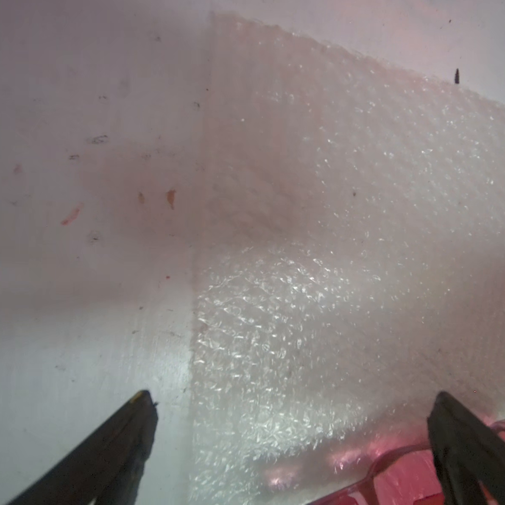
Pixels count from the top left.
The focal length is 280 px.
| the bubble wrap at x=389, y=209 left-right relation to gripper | Right |
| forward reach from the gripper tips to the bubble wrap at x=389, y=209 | 10 cm |
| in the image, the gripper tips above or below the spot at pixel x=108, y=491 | Above |
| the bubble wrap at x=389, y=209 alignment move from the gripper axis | 6 cm to the right, 3 cm up |
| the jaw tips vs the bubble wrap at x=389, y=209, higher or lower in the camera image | Lower |
